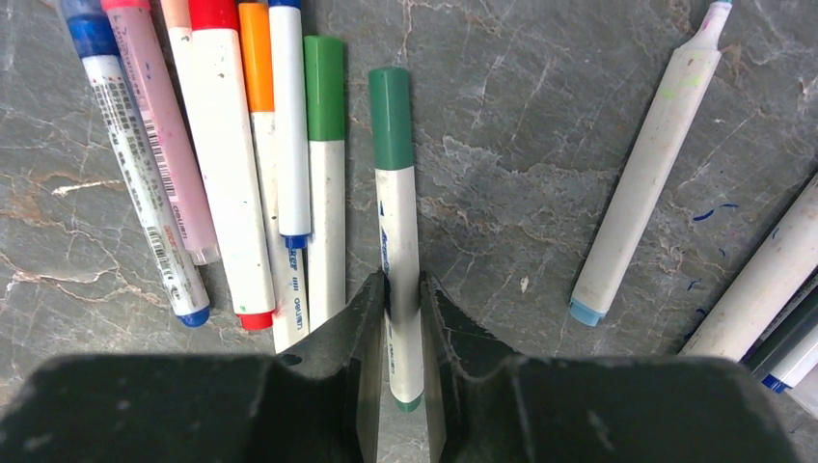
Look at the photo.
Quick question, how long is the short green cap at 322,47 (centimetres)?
3cm
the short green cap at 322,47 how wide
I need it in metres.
0.01m
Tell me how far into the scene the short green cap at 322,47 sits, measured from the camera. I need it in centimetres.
12cm
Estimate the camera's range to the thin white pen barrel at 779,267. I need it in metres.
0.14m
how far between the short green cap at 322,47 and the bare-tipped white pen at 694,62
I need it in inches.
4in
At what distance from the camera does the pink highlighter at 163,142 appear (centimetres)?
13cm
